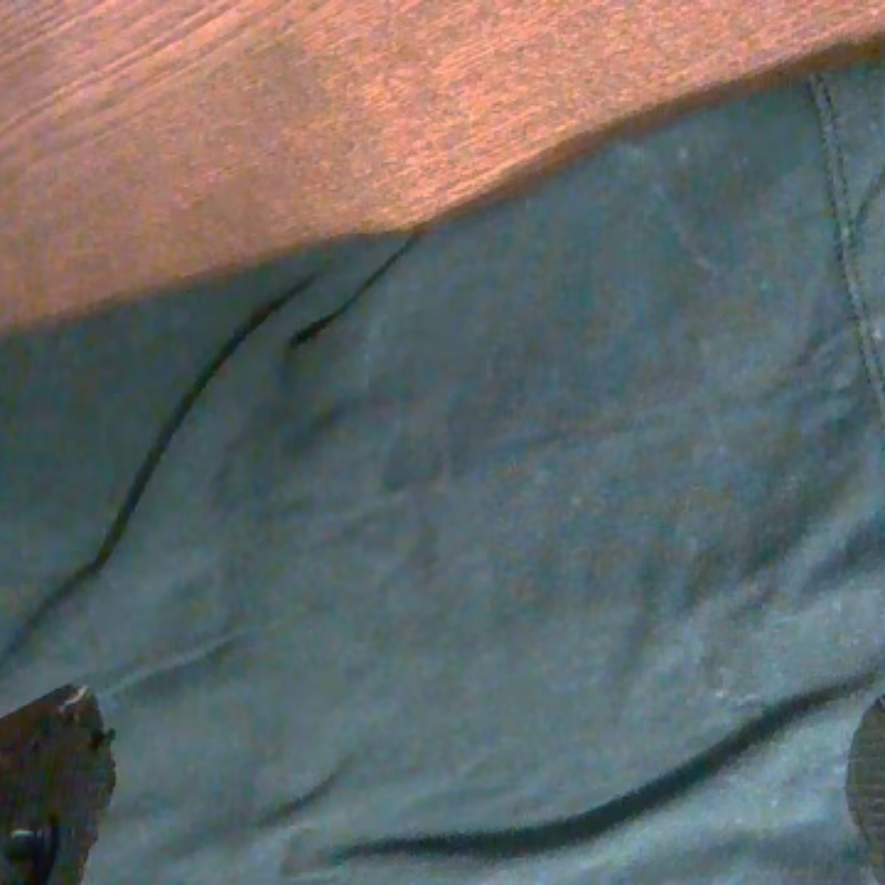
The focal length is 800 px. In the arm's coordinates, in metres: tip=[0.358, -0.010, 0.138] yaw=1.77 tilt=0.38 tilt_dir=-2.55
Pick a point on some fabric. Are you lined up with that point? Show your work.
Fabric: at (490, 515)
Going straight down, the gripper lands at: (556, 517)
Gap right in the picture ≈ -0.019 m
Gap up in the picture ≈ 0.001 m
Picture right, in the arm's axes = (cos(yaw), sin(yaw)) = (cos(1.77), sin(1.77)) = (-0.198, 0.980)
Picture up, in the arm's axes = (-sin(yaw), cos(yaw)) = (-0.980, -0.198)
Move = gap right · picture right + gap up · picture up = -0.019 · (-0.198, 0.980) + 0.001 · (-0.980, -0.198) = (0.003, -0.019) m
Target = tip + move = (0.358, -0.010) + (0.003, -0.019) = (0.361, -0.029) m
Distance to move = √(0.003² + (-0.019)²) = 0.019 m
Lined up (within 0.02 m)? 0.019 < 0.02, so yes
